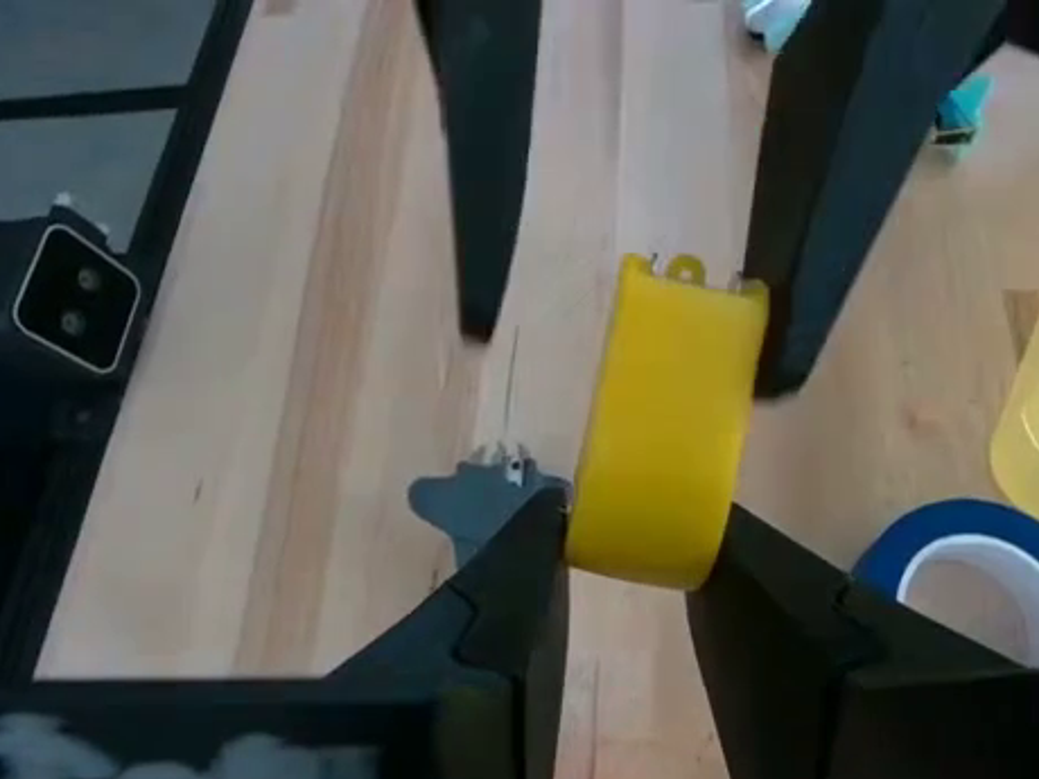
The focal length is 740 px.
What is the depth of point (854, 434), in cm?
23.3
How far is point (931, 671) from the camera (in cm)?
6.0
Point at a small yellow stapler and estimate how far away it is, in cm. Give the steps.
Pixel: (667, 418)
Edge pixels: (634, 582), (697, 284)
Span in pixels = √((697 - 634)² + (582 - 284)²) = 305 px
Actual span ≈ 3.5 cm
Depth = focal length · actual span / span in pixels = 740 · 3.5 / 305 = 8.5 cm
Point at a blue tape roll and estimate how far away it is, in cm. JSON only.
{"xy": [985, 590], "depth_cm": 20.9}
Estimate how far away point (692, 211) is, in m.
0.276
